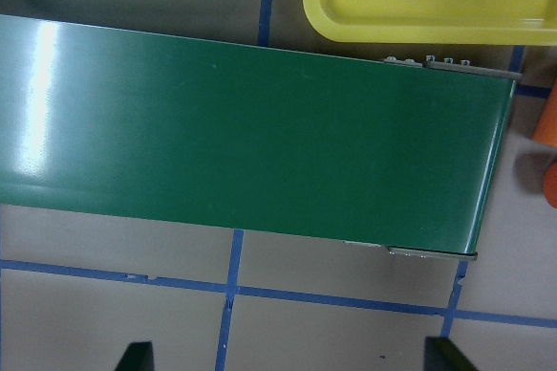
> How big is the sideways gap from the hand to the shallow yellow plastic tray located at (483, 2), and which way? Answer in centimetres.
19.5 right
> How much distance separates the camera from the long dark green conveyor belt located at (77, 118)? Answer in centimetres. Digits only.
35.7
> In the gripper's frame, what's the up/down move from the current aim to the long dark green conveyor belt? Answer in centimetres.
9.3 up
> Tell me whether the long dark green conveyor belt is left or right of the end effector.
left
> Along the tool's pointing axis, how far past the tip is the shallow yellow plastic tray? Answer in centimetres. Digits only.
26.2
> Tell me whether the shallow yellow plastic tray is above or below the gripper axis in the wrist view, and how far. Answer in centimetres.
19.8 up
